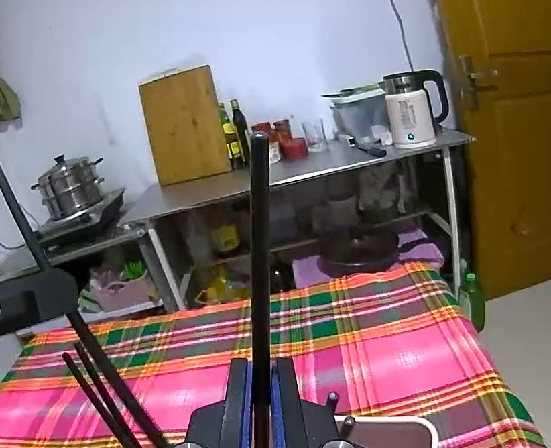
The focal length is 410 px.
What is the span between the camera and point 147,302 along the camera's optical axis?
1.363 meters

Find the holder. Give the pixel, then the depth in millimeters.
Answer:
[421, 442], 198 millimeters

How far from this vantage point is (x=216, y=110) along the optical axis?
1558 millimetres

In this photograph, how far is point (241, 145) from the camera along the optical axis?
1615mm

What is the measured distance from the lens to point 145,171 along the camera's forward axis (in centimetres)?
169.0

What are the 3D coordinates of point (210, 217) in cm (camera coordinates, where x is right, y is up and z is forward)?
(-25.3, 2.6, 161.7)

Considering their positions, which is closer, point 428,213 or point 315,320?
point 315,320

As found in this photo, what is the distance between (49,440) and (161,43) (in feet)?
4.970

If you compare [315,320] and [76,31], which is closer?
[315,320]

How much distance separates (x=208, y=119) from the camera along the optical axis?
1.570m

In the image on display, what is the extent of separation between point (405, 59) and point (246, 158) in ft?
2.594

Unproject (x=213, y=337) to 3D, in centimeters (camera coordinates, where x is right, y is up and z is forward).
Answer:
(-9.0, -16.4, 58.2)

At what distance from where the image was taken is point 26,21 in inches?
56.36

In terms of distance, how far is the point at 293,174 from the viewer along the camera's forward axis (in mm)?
1315

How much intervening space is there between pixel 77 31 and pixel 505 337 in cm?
210.1

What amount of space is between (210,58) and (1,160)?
3.519 ft

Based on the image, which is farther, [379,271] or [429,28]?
[429,28]

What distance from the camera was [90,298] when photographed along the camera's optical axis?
139.2 centimetres
